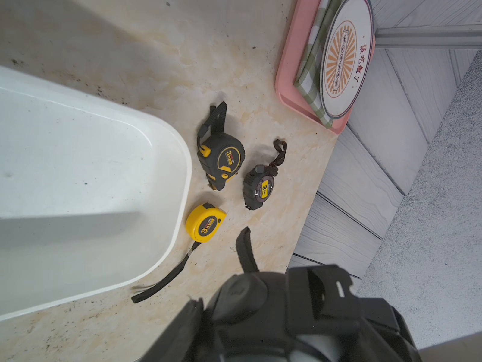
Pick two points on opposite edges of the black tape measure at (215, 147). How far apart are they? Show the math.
Physical span ≈ 5.8 cm
Edge pixels: (197, 155), (237, 139)
Span in the image = sqrt((237 - 197)^2 + (155 - 139)^2) = 43 px
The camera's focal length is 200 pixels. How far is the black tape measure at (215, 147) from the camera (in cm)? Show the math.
Depth = focal length * physical span / span in the image = 200 * 5.8 / 43 = 27.0 cm
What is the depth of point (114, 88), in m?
0.193
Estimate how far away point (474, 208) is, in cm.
45.2
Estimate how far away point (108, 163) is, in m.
0.212
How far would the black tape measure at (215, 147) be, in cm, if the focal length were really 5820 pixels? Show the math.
Depth = focal length * physical span / span in the image = 5820 * 5.8 / 43 = 785.0 cm
